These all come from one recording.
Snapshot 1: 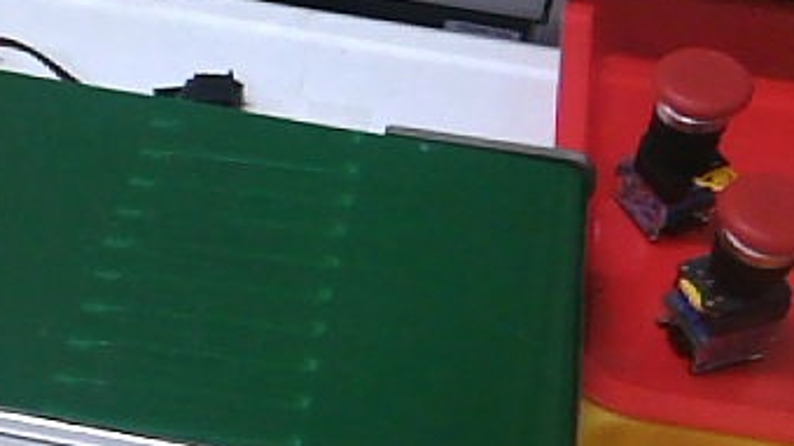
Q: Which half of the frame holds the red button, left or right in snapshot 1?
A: right
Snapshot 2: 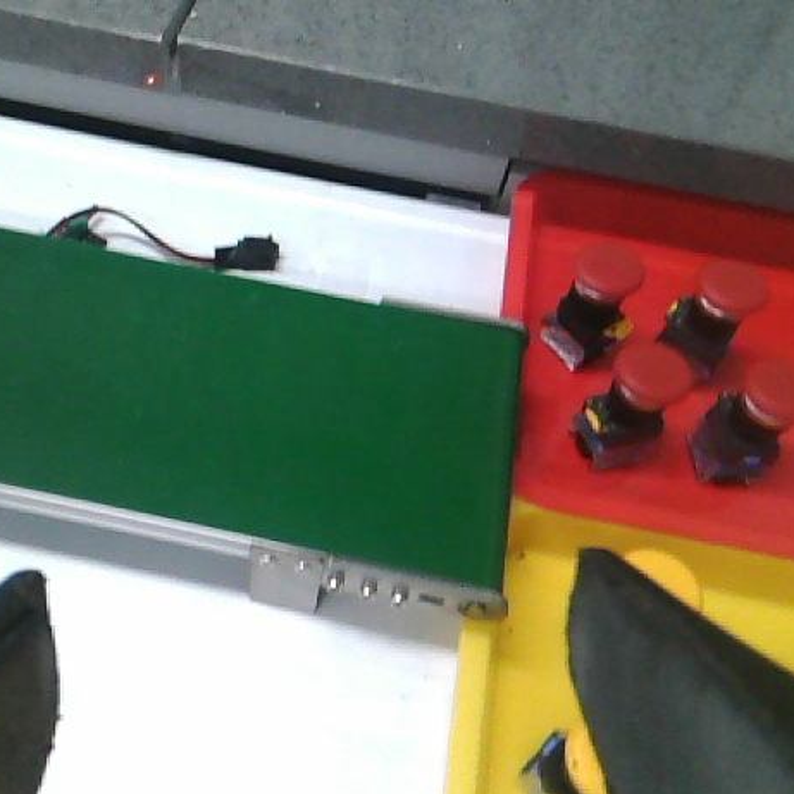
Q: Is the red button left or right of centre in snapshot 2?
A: right
